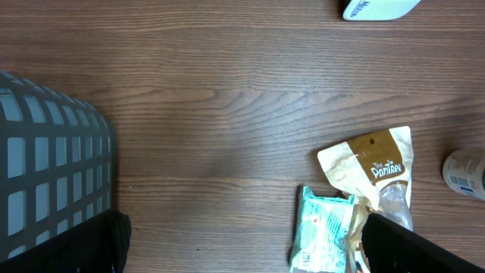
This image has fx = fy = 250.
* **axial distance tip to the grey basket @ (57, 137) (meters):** 0.106
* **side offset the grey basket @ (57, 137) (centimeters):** 15.0 to the left
